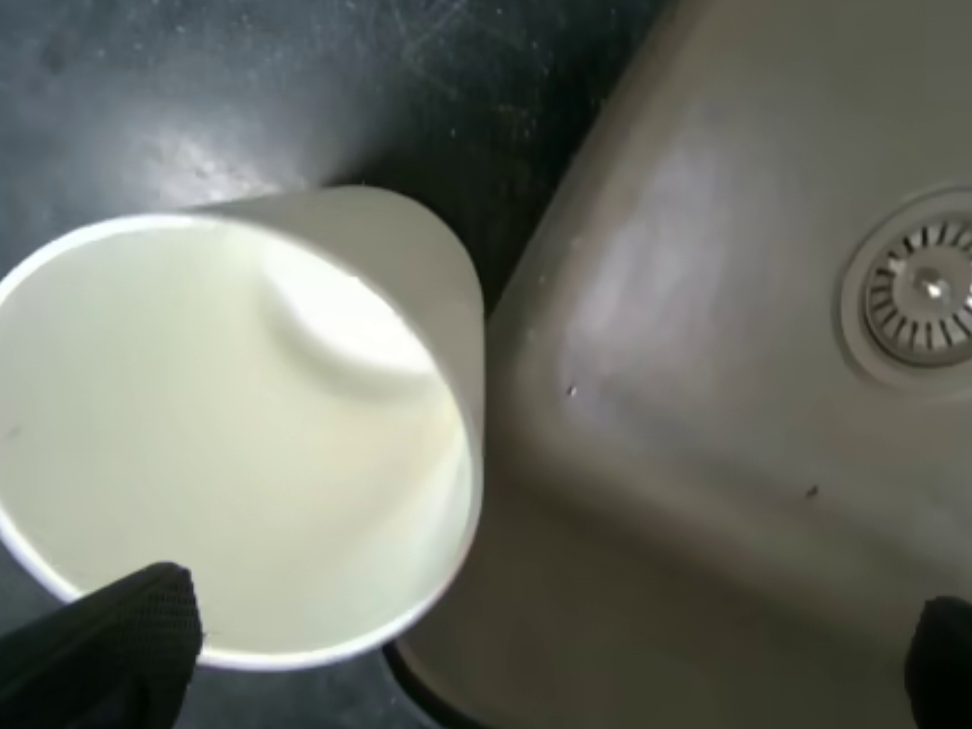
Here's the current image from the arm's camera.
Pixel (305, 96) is 0.000 m above the counter.
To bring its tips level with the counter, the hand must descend 0.104 m.
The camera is 0.179 m above the counter.
